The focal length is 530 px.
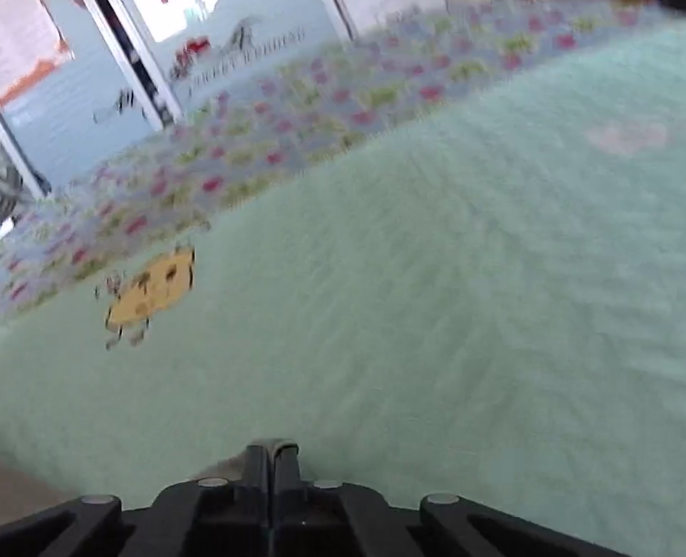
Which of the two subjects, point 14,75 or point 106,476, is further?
point 14,75

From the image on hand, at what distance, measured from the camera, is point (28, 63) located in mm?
1677

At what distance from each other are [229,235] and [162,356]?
0.127 metres

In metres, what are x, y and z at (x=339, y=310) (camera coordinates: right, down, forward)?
(-0.002, 0.014, 0.237)

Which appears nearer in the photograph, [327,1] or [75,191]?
[75,191]

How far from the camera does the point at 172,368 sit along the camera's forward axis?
252mm

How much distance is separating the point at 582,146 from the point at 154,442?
0.272 m

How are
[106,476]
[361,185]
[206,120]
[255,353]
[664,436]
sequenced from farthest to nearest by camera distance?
[206,120] > [361,185] > [255,353] > [106,476] > [664,436]

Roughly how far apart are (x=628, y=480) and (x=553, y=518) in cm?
2.3

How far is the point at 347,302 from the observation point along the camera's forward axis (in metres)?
0.240

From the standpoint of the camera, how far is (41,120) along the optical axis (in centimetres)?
179.0

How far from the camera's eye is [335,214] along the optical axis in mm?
328

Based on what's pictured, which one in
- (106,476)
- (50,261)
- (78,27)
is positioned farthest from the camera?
(78,27)

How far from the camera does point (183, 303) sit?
0.307 m

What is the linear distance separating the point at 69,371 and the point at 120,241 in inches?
9.19

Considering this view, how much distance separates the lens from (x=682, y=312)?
6.13 inches

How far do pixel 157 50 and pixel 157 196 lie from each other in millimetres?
1473

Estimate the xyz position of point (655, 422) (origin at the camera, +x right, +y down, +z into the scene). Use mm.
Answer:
(90, 38, 129)

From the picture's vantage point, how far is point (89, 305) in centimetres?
37.4

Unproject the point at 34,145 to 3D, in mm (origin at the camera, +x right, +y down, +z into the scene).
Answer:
(-1210, -566, 1829)

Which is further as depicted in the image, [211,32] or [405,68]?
[211,32]

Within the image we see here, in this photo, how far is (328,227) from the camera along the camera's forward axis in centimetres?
31.6

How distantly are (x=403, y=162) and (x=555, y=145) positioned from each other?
106mm
